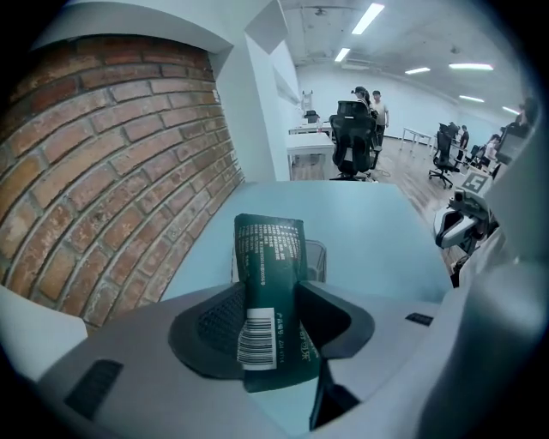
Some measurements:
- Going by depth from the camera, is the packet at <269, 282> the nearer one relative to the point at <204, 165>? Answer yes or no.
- Yes
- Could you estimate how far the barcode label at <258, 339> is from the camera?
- That's 7.8 cm.
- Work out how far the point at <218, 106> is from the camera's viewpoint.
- It's 44.9 cm away.
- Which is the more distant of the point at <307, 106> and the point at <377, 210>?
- The farther one is the point at <307, 106>.
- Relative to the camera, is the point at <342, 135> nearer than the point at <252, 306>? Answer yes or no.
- No
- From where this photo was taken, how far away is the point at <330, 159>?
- The depth is 108.6 cm.
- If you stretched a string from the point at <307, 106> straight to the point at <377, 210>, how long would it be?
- roughly 518.0 cm
